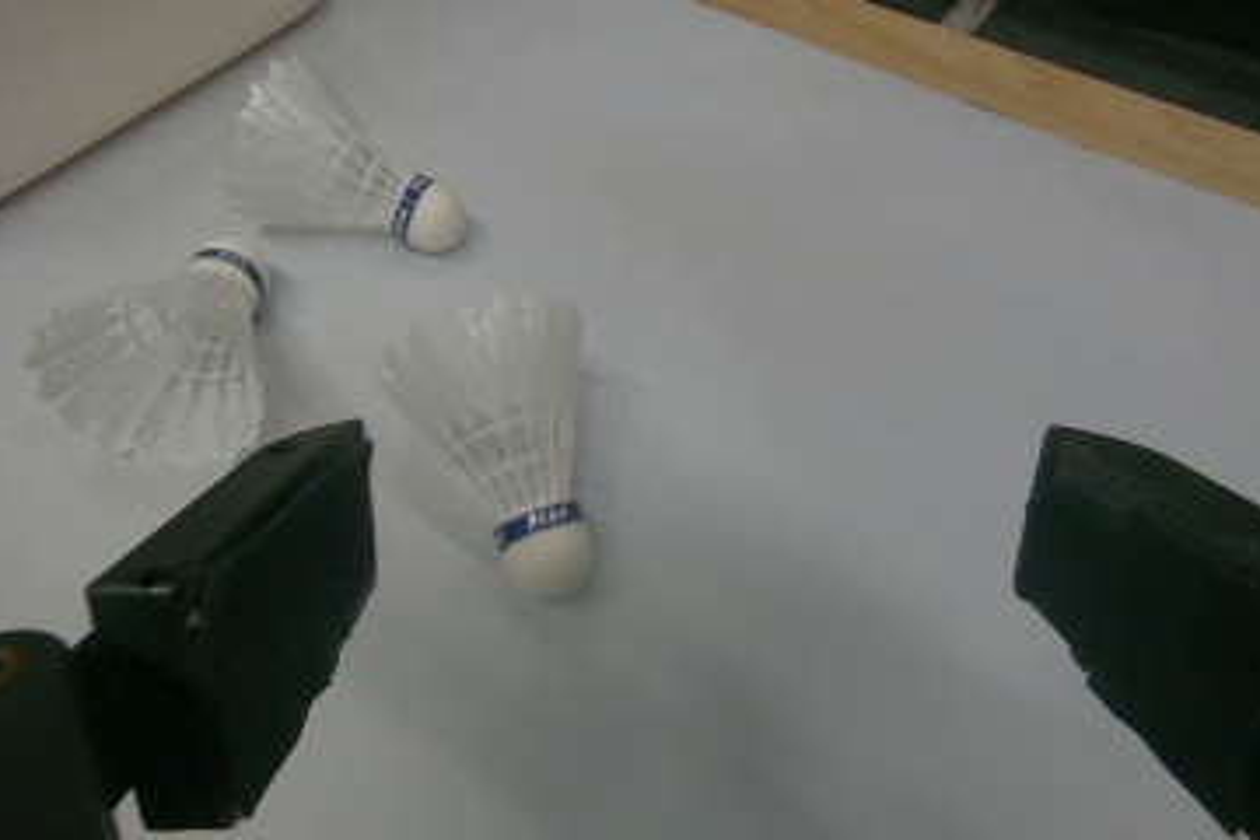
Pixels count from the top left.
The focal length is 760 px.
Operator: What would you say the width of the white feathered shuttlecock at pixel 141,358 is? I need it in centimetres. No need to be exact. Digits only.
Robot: 6
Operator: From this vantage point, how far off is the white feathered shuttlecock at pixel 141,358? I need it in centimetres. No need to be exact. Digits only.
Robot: 24
